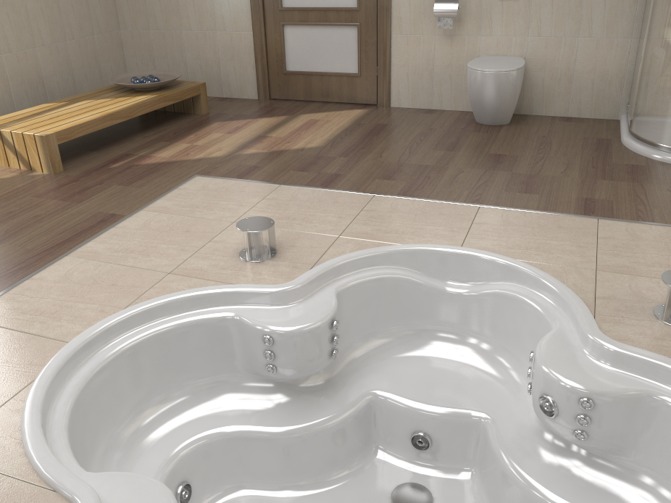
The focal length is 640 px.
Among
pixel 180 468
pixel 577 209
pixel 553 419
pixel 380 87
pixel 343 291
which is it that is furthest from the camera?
pixel 380 87

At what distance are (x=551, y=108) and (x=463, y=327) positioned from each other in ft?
7.58

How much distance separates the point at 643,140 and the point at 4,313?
3235mm

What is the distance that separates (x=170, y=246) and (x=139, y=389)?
0.67 m

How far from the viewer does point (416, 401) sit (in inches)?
91.7

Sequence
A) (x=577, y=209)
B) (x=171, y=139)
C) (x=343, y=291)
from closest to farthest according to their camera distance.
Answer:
1. (x=343, y=291)
2. (x=577, y=209)
3. (x=171, y=139)

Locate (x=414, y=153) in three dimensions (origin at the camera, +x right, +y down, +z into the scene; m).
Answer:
(0.45, -0.56, 3.66)

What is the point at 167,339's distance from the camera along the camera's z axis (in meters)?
2.20

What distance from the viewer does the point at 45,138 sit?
343 centimetres

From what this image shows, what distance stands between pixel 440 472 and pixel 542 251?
0.92m

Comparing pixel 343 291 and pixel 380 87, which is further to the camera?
pixel 380 87

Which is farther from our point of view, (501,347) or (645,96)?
(645,96)

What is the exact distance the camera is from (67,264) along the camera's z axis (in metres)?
2.51

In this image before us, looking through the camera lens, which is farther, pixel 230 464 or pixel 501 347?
pixel 501 347

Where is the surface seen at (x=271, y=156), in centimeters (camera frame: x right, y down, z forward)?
(-37, -55, 369)

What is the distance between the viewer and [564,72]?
13.6 feet

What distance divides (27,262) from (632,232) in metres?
2.44

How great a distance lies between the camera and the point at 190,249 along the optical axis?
2606 millimetres

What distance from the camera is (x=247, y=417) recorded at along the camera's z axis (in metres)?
2.27

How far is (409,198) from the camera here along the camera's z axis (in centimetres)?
303

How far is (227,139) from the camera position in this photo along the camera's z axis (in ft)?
13.2

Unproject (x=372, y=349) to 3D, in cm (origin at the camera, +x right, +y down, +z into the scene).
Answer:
(15, 39, 256)

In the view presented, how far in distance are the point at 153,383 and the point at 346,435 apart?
27.7 inches
